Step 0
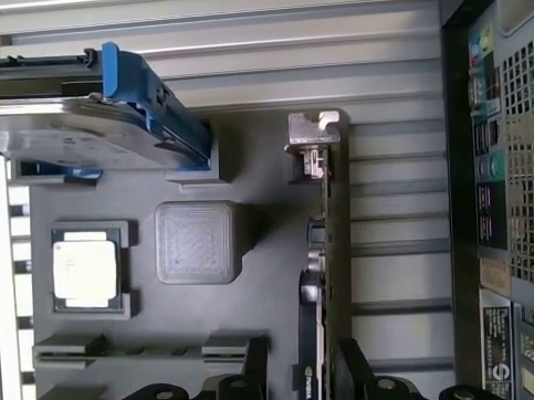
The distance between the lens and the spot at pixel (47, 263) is 29.4 centimeters.
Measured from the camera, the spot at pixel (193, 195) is 28.8 centimeters away.
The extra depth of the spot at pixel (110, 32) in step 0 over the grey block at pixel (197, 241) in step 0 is 15.4 centimeters.
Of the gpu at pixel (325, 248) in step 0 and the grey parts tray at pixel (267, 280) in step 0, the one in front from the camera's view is the gpu.
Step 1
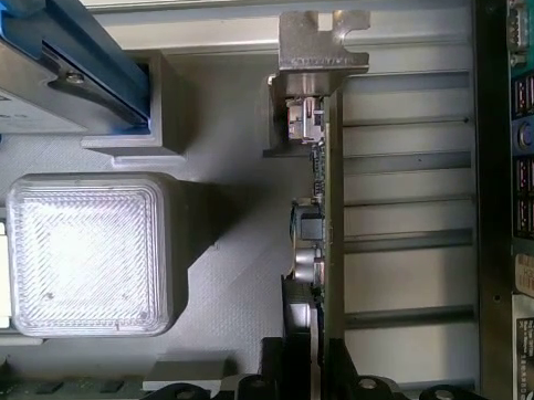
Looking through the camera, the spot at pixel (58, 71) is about 11.4 centimeters away.
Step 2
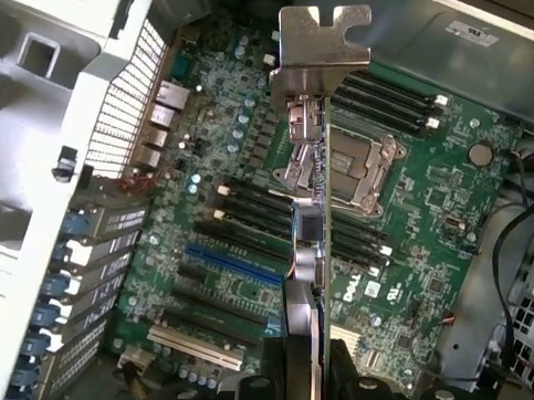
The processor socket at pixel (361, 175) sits 37.9 centimeters from the camera.
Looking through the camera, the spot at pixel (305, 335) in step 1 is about 14.9 centimeters away.
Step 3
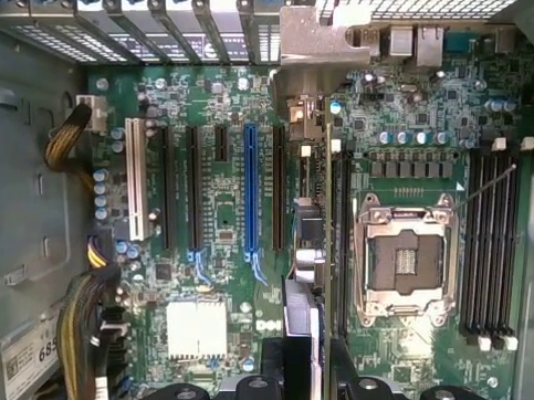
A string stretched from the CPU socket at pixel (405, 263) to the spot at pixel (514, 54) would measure 16.8 centimeters.
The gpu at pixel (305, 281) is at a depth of 16.3 centimeters.
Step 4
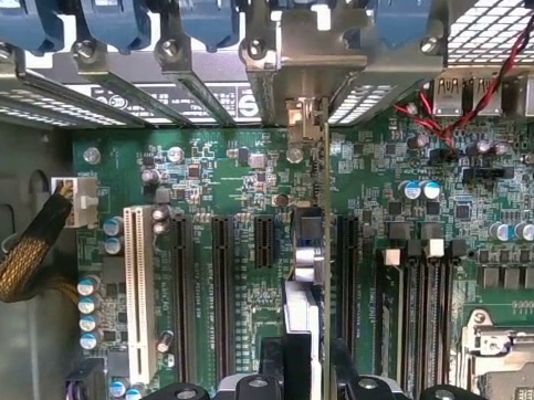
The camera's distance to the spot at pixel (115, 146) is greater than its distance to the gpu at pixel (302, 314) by 7.4 centimeters.
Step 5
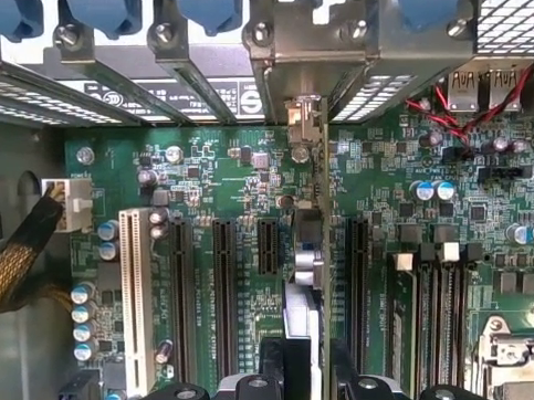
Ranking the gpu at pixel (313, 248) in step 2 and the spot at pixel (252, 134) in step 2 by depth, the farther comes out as the spot at pixel (252, 134) in step 2.
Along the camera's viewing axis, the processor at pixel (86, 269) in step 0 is 27.8 centimeters out.
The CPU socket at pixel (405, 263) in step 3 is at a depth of 32.3 centimeters.
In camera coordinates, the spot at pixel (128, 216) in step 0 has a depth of 29.1 centimeters.
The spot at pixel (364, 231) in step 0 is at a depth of 28.6 centimeters.
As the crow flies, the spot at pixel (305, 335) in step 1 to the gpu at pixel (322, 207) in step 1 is 4.5 centimeters.
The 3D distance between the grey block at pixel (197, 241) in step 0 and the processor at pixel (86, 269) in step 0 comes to 16.1 centimeters.
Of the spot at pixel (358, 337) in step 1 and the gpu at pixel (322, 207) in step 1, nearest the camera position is the gpu at pixel (322, 207) in step 1.
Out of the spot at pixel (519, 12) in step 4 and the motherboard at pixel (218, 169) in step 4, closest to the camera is the spot at pixel (519, 12) in step 4.
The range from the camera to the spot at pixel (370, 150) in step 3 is 31.6 centimeters.
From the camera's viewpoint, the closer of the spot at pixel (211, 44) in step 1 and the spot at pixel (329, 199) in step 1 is the spot at pixel (329, 199) in step 1.
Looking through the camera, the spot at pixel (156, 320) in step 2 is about 38.1 centimeters away.
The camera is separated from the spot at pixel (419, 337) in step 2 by 38.9 centimeters.
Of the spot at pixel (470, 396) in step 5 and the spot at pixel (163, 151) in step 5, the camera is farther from the spot at pixel (163, 151) in step 5.
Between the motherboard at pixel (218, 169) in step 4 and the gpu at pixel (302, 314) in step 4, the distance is 9.7 centimeters.
